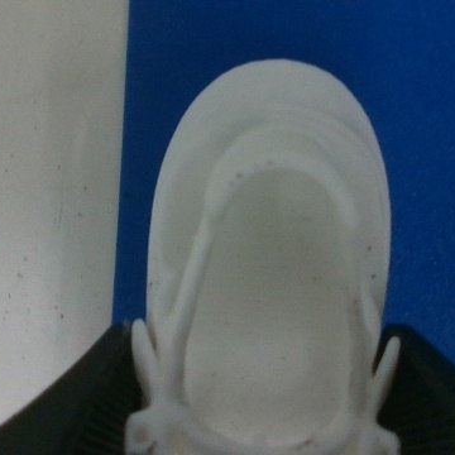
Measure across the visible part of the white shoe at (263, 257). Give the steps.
Physical size ≈ 5.4 cm
Edge pixels: (149, 257), (388, 257)
Size in pixels = 388 - 149 = 239 px
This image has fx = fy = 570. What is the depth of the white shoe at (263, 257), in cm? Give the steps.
Depth = focal length × physical size / size in pixels = 570 × 5.4 / 239 = 12.9 cm
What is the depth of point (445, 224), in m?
0.12
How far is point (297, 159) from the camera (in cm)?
12.0
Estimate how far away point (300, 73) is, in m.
0.12
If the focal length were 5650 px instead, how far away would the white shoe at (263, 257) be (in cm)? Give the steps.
Depth = focal length × physical size / size in pixels = 5650 × 5.4 / 239 = 127.7 cm
